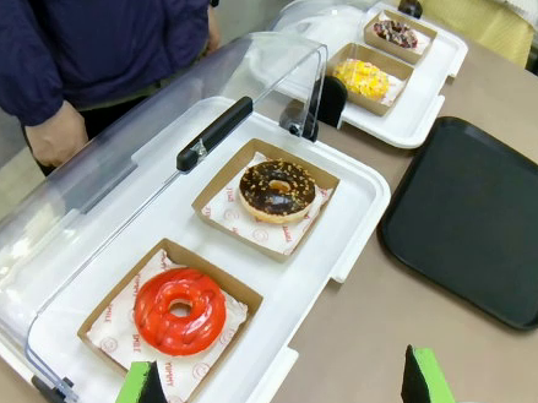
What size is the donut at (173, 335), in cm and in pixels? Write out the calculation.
Real size: about 8.9 cm
Opposite edges: (134, 311), (224, 311)
Size in pixels = 224 - 134 = 90 px
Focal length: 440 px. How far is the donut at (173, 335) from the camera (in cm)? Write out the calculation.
Distance from the camera = focal length * real size / size in pixels = 440 * 8.9 / 90 = 43.5 cm
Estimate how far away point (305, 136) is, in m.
0.577
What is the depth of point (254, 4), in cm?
122.2
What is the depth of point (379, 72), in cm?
71.3
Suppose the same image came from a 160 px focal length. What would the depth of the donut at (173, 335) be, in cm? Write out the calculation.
Distance from the camera = focal length * real size / size in pixels = 160 * 8.9 / 90 = 15.8 cm
